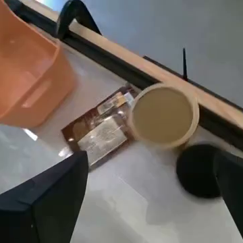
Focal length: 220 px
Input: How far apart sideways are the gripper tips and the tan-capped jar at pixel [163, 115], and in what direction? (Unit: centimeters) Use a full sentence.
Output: Relative to the jaws, the side-to-side position of the tan-capped jar at pixel [163, 115] is 1.6 centimeters to the right.
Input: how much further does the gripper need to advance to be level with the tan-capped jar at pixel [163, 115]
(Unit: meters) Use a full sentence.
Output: The approach-axis offset between the TCP and the tan-capped jar at pixel [163, 115] is 0.082 meters.
